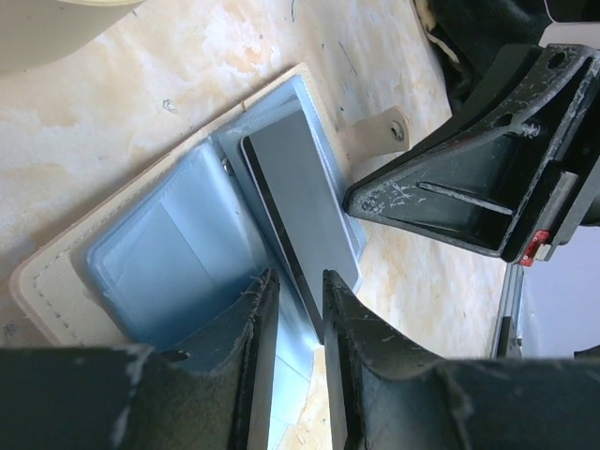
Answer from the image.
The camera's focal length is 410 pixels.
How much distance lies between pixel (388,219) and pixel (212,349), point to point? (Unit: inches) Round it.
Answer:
5 inches
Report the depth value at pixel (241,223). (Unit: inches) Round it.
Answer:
6 inches
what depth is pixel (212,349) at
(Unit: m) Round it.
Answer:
0.08 metres
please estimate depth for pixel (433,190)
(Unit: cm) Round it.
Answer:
20 centimetres
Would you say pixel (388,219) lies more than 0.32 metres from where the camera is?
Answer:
no
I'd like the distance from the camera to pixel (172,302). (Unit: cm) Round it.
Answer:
12 centimetres
